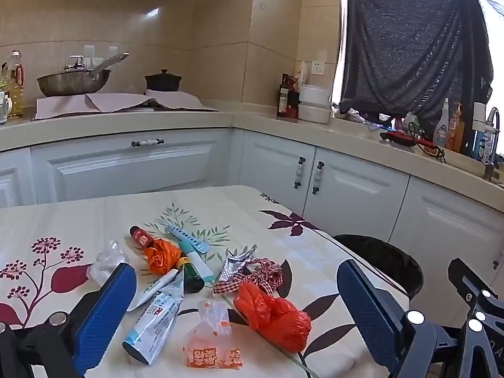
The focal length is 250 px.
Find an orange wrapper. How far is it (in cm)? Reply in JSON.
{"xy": [163, 253], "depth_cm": 31.2}
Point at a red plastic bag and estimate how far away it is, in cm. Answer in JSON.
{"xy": [273, 318], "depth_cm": 23.1}
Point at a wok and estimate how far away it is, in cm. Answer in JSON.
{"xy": [75, 81], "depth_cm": 67.7}
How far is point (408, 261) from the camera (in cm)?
51.4
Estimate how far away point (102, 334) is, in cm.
7.2
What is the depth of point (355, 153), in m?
0.710
